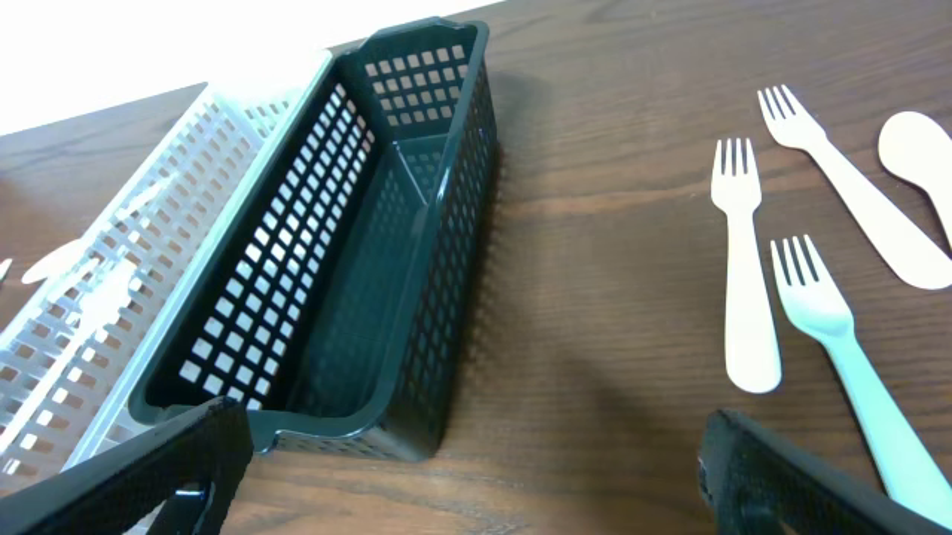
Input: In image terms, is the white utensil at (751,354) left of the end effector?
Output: No.
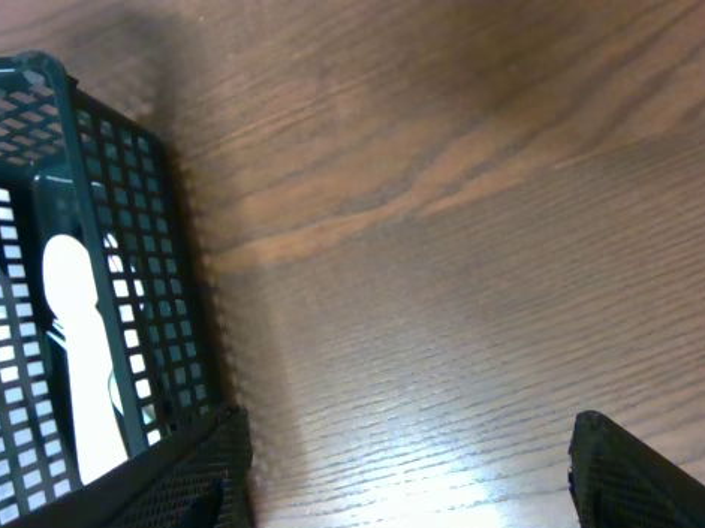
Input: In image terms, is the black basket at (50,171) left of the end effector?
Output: Yes.
